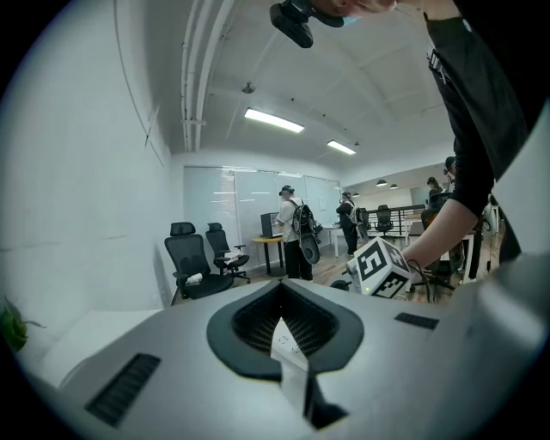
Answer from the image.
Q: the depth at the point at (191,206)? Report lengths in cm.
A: Somewhere near 232.3cm.
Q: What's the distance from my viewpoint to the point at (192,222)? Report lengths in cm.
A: It's 232.9cm away.
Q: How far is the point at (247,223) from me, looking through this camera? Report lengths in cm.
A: It's 296.9cm away.
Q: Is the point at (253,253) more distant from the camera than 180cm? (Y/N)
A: Y
